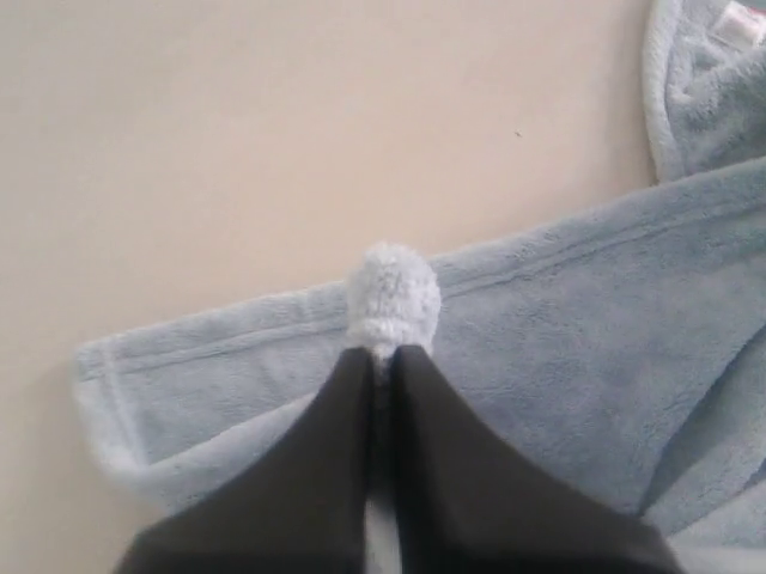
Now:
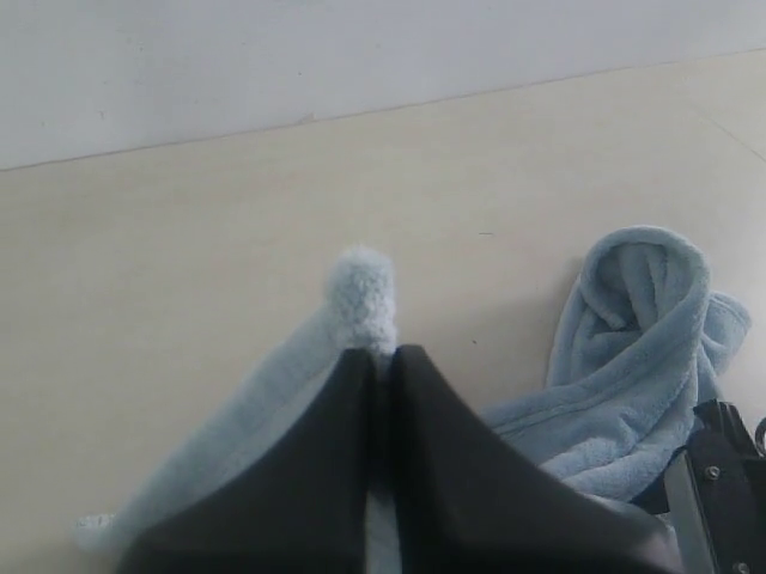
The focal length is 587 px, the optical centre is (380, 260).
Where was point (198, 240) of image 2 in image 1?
[79, 42]
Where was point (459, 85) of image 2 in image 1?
out of view
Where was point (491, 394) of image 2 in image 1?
[554, 200]
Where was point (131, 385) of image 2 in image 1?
[32, 285]
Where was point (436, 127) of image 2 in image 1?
out of view
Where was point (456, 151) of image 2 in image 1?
out of view
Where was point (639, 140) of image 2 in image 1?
out of view
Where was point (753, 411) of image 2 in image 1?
out of view
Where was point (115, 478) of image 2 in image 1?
[43, 423]
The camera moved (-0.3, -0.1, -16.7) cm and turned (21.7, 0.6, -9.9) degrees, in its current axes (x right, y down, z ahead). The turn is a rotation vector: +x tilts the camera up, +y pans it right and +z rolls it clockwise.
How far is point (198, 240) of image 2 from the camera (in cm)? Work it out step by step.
In image 1: (79, 42)
Lens distortion: small
With the camera's turn undone = (79, 42) rotated by (-21.7, -0.6, 9.9) degrees = (115, 227)
Shift in x = 115 − 198 = -83 px
Pixels from centre = 115 − 380 = -265 px
Depth = (focal length × move right − pixels from centre × move ahead) / shift = (587 × (-0.3) − (-265) × (-16.7)) / (-83) = (-176.1 − 4425.5) / (-83) = -4601.6 / (-83) = 55.4 cm
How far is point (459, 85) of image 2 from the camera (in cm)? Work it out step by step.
In image 1: out of view, so can't triangulate
Estimated depth ≈ 78.1 cm
